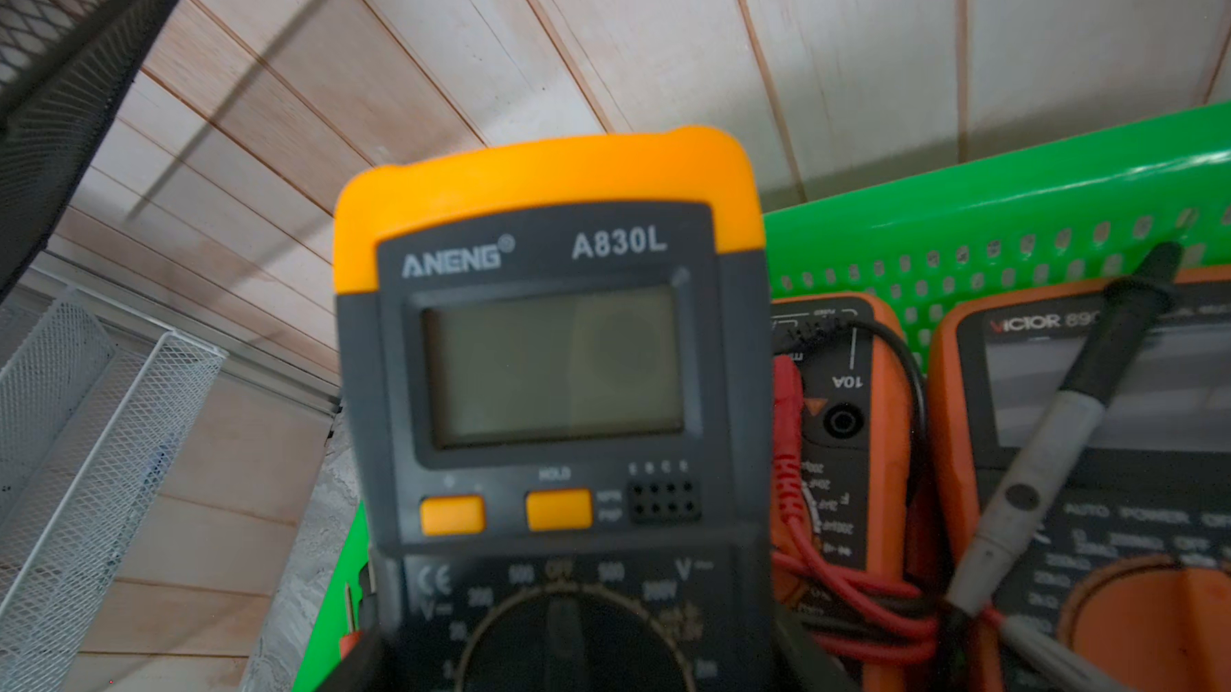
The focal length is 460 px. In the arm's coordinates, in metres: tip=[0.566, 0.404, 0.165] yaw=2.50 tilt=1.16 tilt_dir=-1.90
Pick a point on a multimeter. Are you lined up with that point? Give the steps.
Multimeter: at (549, 355)
Where the gripper would land if lowered vertically: (592, 625)
Gap right in the picture ≈ 0.027 m (measured in the arm's xy plane; from this camera angle, the point appears left of the landing spot)
Gap up in the picture ≈ 0.025 m
Picture right, in the arm's axes = (cos(yaw), sin(yaw)) = (cos(2.50), sin(2.50)) = (-0.801, 0.598)
Picture up, in the arm's axes = (-sin(yaw), cos(yaw)) = (-0.598, -0.801)
Move = gap right × picture right + gap up × picture up = 0.027 × (-0.801, 0.598) + 0.025 × (-0.598, -0.801) = (-0.037, -0.004) m
New position = tip + move = (0.566, 0.404) + (-0.037, -0.004) = (0.529, 0.400) m
Distance to move = √((-0.037)² + (-0.004)²) = 0.037 m
Lined up (within 0.02 m)? 0.037 ≥ 0.02, so no
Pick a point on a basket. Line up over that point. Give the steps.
Basket: at (1027, 191)
Where the gripper would land if lowered vertically: (592, 625)
Gap right in the picture ≈ 0.112 m
Gap up in the picture ≈ 0.095 m
Picture right, in the arm's axes = (cos(yaw), sin(yaw)) = (cos(2.50), sin(2.50)) = (-0.801, 0.598)
Picture up, in the arm's axes = (-sin(yaw), cos(yaw)) = (-0.598, -0.801)
Move = gap right × picture right + gap up × picture up = 0.112 × (-0.801, 0.598) + 0.095 × (-0.598, -0.801) = (-0.147, -0.009) m
New position = tip + move = (0.566, 0.404) + (-0.147, -0.009) = (0.419, 0.395) m
Distance to move = √((-0.147)² + (-0.009)²) = 0.147 m
Lined up already (within 0.02 m)? 0.147 ≥ 0.02, so no
